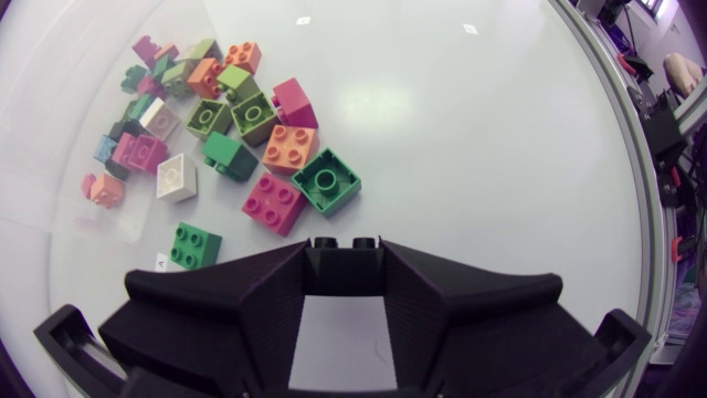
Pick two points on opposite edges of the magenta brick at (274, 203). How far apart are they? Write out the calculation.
Physical span ≈ 3.0 cm
Edges: (262, 224), (287, 184)
Span in pixels = √((287 - 262)² + (224 - 184)²) = 47 px
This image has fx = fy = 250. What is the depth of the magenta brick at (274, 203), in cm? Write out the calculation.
Distance from the camera = focal length · physical span / span in pixels = 250 · 3.0 / 47 = 16.0 cm
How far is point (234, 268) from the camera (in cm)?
6.1
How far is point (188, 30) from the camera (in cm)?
17.0
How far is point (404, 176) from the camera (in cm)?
17.3
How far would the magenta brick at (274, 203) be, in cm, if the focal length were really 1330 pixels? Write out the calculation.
Distance from the camera = focal length · physical span / span in pixels = 1330 · 3.0 / 47 = 84.9 cm
